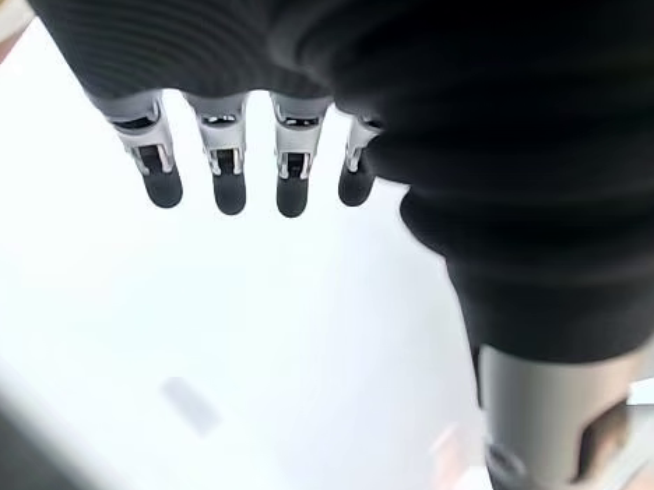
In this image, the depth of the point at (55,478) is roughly 31.7 cm.
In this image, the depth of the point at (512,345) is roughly 6.6 cm.
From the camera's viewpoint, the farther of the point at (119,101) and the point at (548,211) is the point at (119,101).
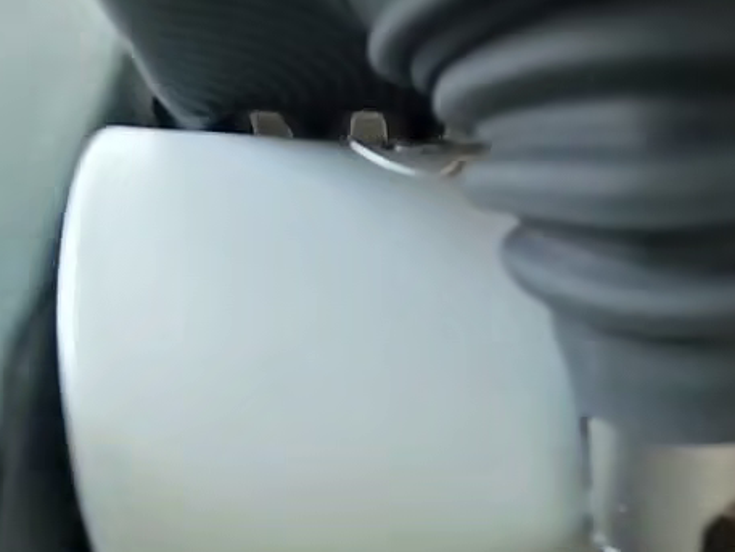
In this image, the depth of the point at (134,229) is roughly 8.2 cm.
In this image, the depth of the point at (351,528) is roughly 7.5 cm.
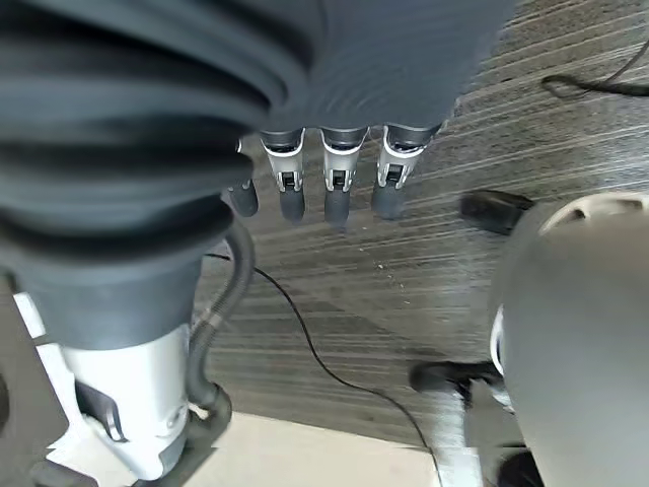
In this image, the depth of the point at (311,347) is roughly 80.6 cm.
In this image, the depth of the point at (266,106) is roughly 6.6 cm.
